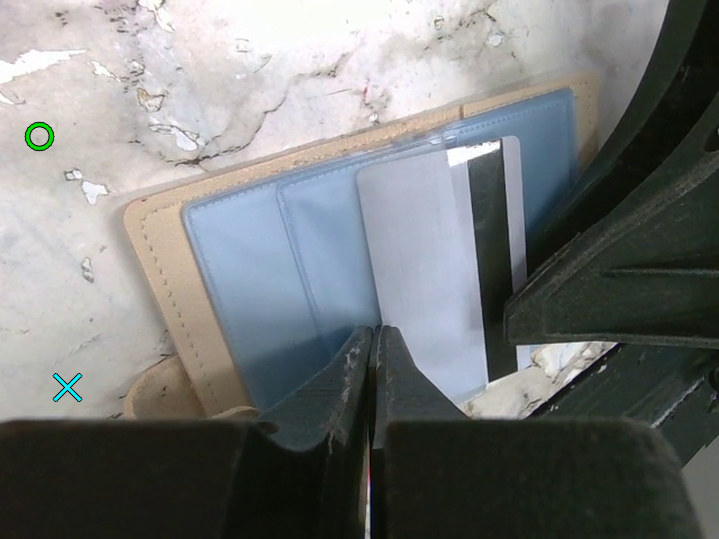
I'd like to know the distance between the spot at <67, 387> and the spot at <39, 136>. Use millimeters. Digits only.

58

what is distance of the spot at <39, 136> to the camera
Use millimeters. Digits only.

108

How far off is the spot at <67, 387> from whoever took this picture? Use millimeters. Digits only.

121

